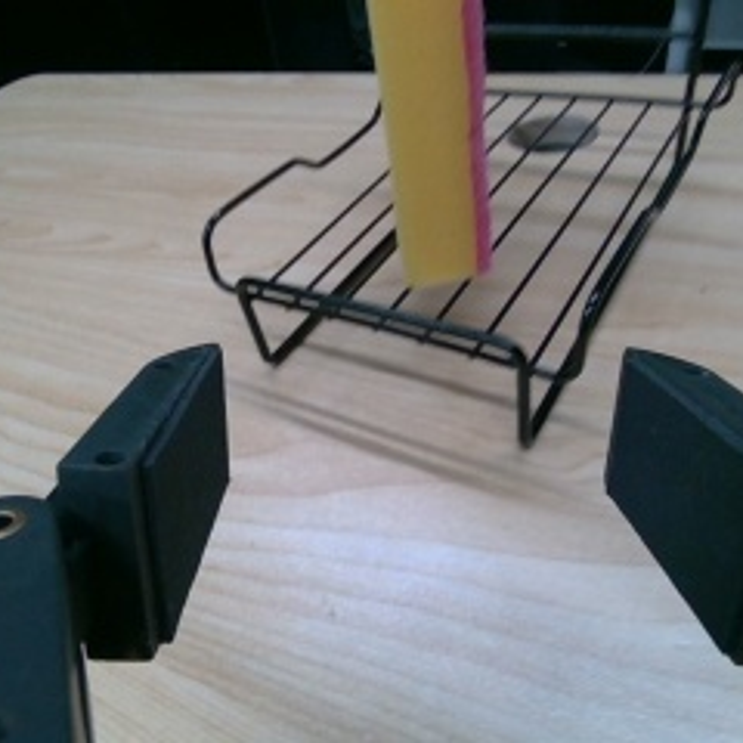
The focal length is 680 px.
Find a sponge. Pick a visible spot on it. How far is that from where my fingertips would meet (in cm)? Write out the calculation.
Where the fingertips would meet: pixel (417, 410), depth ≈ 11.2 cm
Sponge: pixel (425, 32), depth ≈ 17.5 cm
Forward = object depth - fingertip depth = 17.5 - 11.2 = 6.3 cm
Right of the fingertips ≈ 0.7 cm
Down from the fingertips ≈ -9.5 cm
Distance = √(forward² + right² + down²) = √(6.3² + 0.7² + (-9.5)²) = 11.4 cm
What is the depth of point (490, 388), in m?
0.240
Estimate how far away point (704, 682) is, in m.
0.158
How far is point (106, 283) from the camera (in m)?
0.342
